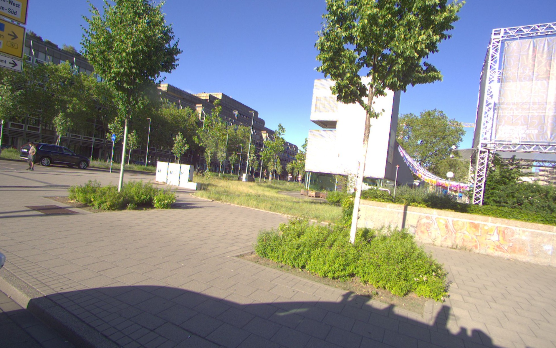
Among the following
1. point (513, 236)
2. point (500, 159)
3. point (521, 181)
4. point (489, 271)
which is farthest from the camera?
point (500, 159)

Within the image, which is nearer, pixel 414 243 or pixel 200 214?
pixel 414 243

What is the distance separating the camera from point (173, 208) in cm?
891

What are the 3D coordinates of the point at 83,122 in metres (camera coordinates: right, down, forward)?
(-35.38, -8.93, 53.19)

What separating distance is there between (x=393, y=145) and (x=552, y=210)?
22.5m

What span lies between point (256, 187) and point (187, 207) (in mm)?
20746

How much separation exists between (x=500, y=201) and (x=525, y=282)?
31.2 ft

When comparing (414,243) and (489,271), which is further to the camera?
(489,271)

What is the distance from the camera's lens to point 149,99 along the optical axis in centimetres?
892

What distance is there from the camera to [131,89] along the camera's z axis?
8890mm

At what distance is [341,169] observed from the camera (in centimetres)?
3376

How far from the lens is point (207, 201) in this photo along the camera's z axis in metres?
11.6

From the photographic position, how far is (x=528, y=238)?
272 inches

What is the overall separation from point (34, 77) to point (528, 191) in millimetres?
64359

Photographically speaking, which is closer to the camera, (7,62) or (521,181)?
(7,62)

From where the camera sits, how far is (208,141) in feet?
83.5

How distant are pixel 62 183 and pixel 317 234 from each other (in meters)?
12.6

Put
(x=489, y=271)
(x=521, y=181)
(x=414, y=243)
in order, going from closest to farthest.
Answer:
(x=414, y=243)
(x=489, y=271)
(x=521, y=181)

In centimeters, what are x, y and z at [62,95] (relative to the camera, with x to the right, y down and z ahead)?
(-3703, -1299, 5029)

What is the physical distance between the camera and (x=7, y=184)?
1066 cm

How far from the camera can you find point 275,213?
10.3 m

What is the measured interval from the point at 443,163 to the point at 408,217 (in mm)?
65586

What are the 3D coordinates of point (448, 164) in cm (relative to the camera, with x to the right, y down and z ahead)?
(3843, -208, 6565)
